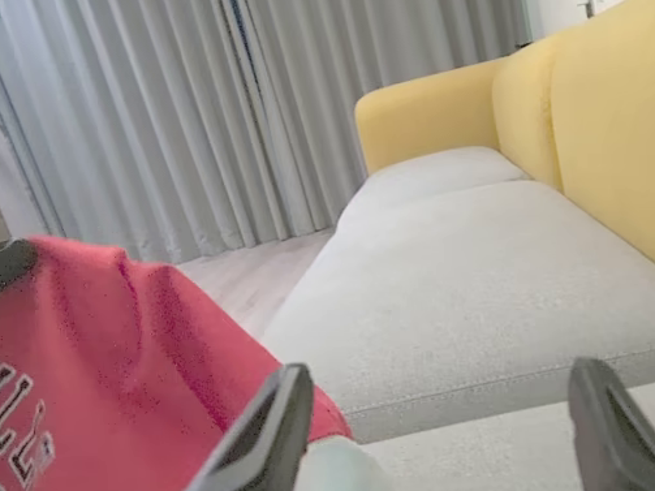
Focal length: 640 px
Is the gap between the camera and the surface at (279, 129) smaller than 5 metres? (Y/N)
Y

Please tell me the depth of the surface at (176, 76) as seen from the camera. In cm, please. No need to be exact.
~381 centimetres

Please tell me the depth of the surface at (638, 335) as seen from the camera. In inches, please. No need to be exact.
~22 inches

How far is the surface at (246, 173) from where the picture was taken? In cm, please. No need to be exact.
~386 centimetres

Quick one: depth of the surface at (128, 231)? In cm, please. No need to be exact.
~401 centimetres

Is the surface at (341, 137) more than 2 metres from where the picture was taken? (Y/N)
Y

